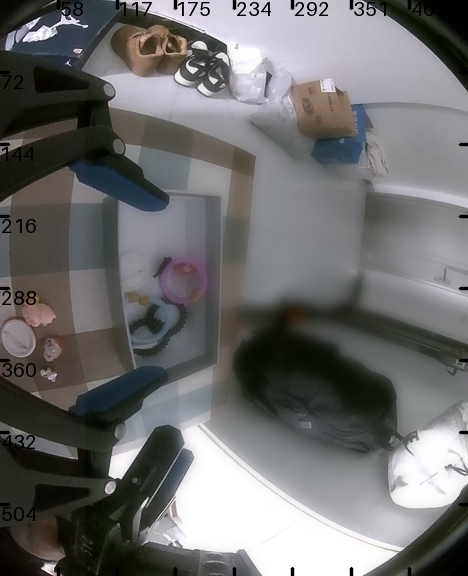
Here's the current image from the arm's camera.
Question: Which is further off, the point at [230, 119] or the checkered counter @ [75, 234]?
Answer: the point at [230, 119]

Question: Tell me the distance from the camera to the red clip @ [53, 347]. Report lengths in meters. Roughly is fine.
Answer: approx. 0.16m

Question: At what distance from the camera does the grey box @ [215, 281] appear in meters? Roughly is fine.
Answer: approx. 0.22m

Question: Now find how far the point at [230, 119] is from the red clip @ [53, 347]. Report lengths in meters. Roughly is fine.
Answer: approx. 0.91m

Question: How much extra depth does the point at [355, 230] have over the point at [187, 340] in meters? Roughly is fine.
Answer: approx. 1.50m

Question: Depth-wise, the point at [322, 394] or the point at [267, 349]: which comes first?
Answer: the point at [322, 394]

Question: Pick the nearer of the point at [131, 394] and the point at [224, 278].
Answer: the point at [131, 394]

